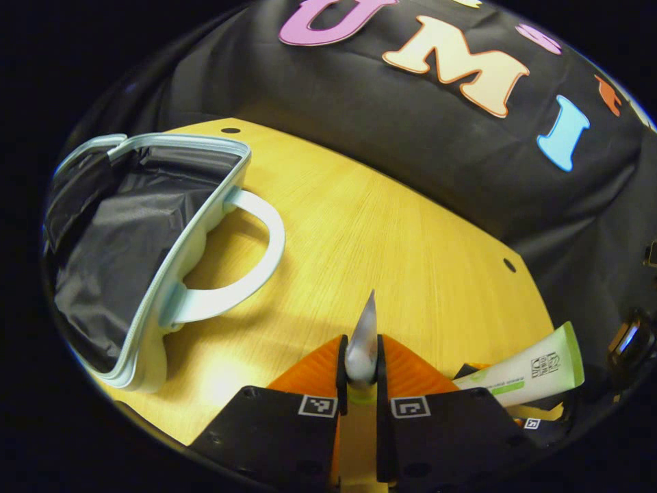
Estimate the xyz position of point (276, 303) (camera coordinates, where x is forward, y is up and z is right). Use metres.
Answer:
(0.191, -0.058, -0.049)

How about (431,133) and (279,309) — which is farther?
(431,133)

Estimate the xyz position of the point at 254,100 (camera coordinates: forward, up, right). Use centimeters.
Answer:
(50.5, 50.0, -25.5)

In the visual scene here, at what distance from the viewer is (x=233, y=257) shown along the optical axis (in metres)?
0.21

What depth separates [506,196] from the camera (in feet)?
1.43

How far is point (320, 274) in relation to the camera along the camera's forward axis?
0.23m

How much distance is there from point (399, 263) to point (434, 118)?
0.41 m

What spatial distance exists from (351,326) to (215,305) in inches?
4.95

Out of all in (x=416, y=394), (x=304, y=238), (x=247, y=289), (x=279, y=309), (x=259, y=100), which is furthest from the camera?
(x=259, y=100)

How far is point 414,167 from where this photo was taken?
49.6cm

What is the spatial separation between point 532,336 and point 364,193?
48.4cm

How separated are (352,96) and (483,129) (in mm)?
333

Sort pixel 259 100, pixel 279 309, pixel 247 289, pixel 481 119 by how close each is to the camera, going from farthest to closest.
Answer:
pixel 259 100
pixel 481 119
pixel 279 309
pixel 247 289

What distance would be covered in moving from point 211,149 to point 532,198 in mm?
749

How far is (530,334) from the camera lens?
250mm

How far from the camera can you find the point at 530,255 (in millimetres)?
504

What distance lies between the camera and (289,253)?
0.24 meters

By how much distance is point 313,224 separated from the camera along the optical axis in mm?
299

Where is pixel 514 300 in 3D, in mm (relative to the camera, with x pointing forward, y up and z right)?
(317, -129, 376)

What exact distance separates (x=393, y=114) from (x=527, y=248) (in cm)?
63.5

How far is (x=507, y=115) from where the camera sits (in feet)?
0.98

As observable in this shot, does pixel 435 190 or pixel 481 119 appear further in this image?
pixel 435 190

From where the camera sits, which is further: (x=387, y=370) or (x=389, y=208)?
(x=389, y=208)
